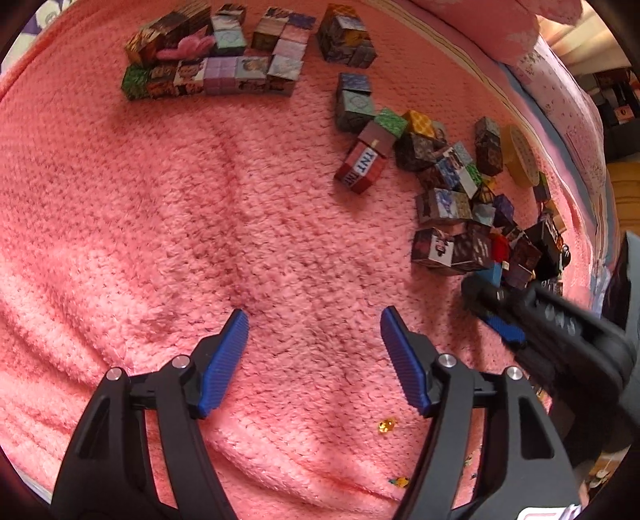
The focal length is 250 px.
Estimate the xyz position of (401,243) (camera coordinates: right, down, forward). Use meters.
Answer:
(0.055, -0.007, 0.153)

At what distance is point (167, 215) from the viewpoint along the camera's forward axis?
0.113 metres

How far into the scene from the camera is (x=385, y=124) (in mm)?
136

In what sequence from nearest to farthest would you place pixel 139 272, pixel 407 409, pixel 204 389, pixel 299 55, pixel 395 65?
pixel 204 389
pixel 139 272
pixel 299 55
pixel 407 409
pixel 395 65

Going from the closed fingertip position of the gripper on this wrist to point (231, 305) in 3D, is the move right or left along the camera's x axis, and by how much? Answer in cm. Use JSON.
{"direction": "left", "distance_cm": 4.4}

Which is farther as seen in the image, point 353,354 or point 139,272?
point 353,354

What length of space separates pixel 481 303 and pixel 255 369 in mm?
151

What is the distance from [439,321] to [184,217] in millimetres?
183

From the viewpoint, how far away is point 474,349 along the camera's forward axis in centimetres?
17.1

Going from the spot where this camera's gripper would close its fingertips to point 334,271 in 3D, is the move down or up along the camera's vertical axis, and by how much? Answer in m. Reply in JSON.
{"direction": "up", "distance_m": 0.026}

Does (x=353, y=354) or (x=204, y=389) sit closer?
(x=204, y=389)

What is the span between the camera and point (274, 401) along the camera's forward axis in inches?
4.86

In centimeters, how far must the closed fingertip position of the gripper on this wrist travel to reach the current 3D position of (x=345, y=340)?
2.5

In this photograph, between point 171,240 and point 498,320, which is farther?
point 498,320

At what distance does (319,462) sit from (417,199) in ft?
0.622

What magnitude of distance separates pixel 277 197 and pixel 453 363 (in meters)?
0.115

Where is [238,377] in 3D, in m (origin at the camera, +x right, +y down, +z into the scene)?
(-0.042, 0.067, 0.118)

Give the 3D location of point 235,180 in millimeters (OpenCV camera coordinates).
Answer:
(-44, -41, 126)

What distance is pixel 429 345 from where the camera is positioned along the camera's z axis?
8.2 cm

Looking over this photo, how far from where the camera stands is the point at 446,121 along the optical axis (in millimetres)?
182

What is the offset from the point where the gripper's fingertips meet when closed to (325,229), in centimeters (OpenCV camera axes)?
(0.5, -4.9, 0.8)

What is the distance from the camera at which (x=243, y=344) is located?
0.354 feet

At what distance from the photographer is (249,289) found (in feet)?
0.409

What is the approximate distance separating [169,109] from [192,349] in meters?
0.146

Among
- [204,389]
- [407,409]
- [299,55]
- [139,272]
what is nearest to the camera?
[204,389]

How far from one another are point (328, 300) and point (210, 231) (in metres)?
0.075

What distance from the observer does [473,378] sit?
6.1 cm
